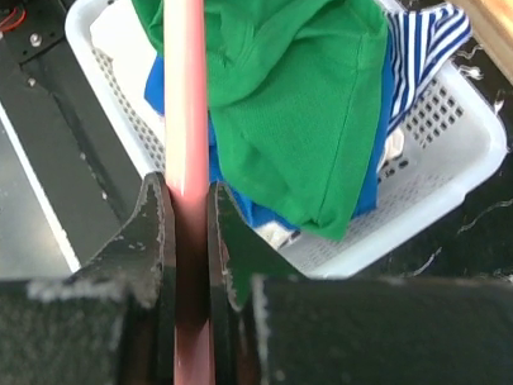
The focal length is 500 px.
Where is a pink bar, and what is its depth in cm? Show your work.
Position in the image: (184, 17)
Endpoints: (166, 115), (207, 114)
Apparent span = sqrt((207 - 166)^2 + (115 - 114)^2) = 41 px
True span ≈ 1.1 cm
Depth = focal length * true span / apparent span = 500 * 1.1 / 41 = 13.4 cm
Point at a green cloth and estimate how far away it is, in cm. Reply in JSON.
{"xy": [295, 48], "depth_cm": 36.6}
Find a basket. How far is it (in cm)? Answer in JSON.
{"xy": [454, 133], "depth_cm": 42.4}
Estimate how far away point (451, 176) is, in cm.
39.6
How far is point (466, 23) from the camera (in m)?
0.383
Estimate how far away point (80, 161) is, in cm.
55.1
